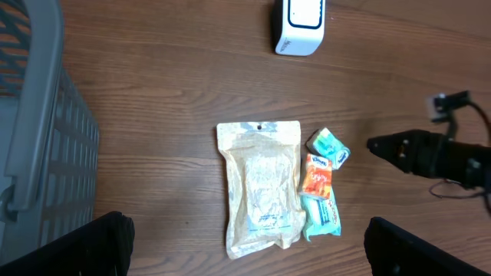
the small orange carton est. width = 5 centimeters
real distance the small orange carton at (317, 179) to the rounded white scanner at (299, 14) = 31 centimeters
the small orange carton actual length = 7 centimeters
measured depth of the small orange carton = 44 centimeters
